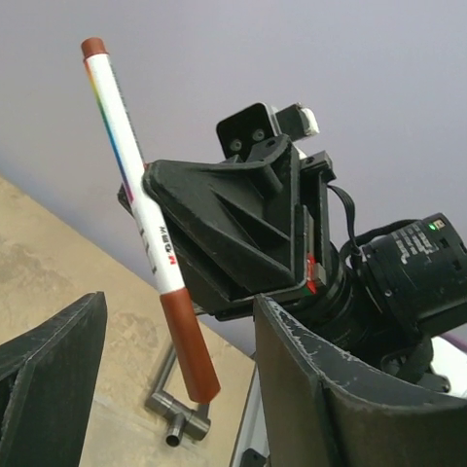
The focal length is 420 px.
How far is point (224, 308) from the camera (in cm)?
20.6
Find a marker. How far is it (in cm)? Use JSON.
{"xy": [146, 208], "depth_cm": 15.4}
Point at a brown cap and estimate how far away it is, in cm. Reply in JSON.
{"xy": [188, 342], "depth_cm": 14.7}
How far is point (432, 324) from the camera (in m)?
0.244
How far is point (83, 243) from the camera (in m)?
0.705
